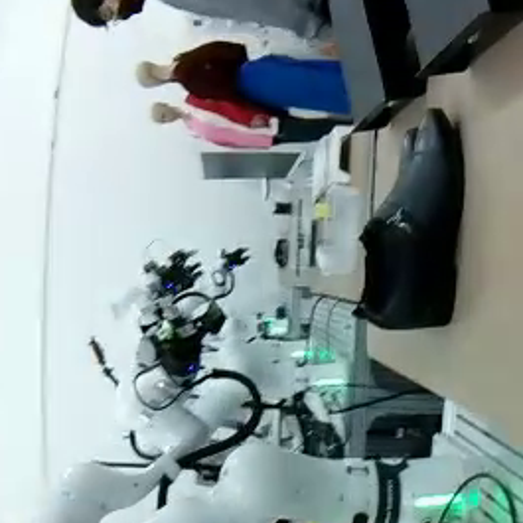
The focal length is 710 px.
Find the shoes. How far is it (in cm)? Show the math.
Pixel: (417, 233)
Edge pixels: (373, 216), (460, 223)
Span in pixels = sqrt((460 - 373)**2 + (223 - 216)**2) = 87 px
Real span ~ 10.3 cm
Distance = focal length * real span / span in pixels = 710 * 10.3 / 87 = 84.1 cm
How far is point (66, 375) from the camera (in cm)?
512.6
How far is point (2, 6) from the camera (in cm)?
485.9
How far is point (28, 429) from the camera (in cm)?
499.2
